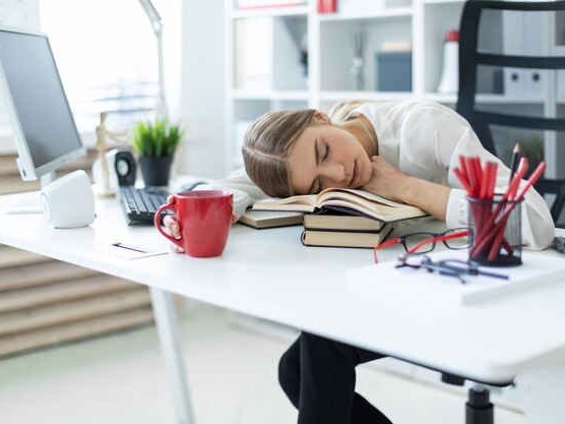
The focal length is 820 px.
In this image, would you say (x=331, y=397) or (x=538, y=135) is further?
(x=538, y=135)

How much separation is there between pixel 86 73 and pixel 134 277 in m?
2.06

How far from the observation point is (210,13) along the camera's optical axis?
10.9 feet

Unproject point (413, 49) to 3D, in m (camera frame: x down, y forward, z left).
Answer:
(-0.55, 2.76, -0.44)

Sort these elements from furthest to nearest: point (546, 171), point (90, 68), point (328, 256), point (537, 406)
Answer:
point (90, 68) > point (546, 171) > point (328, 256) > point (537, 406)

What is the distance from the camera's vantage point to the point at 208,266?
3.91 feet

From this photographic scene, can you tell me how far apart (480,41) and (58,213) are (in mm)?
1186

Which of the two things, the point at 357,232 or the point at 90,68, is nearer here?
the point at 357,232

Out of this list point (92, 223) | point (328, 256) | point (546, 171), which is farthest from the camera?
point (546, 171)

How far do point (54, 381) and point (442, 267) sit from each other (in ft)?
6.28

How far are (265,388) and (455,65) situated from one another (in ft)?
3.88

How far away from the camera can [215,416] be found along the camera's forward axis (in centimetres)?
237

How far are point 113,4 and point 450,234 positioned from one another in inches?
85.6

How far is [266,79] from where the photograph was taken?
3122 mm

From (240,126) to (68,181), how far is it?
168 cm

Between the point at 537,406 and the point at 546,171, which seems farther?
the point at 546,171

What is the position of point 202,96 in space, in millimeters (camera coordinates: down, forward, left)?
(-476, 3364, 328)

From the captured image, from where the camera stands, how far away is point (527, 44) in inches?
82.2

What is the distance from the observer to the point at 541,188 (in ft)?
6.56

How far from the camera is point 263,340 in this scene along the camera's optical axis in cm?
305

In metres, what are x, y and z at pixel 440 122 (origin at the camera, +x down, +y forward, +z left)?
(-0.17, 1.52, -0.29)

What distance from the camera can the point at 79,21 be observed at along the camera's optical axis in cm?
303

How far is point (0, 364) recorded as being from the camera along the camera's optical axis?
9.08ft
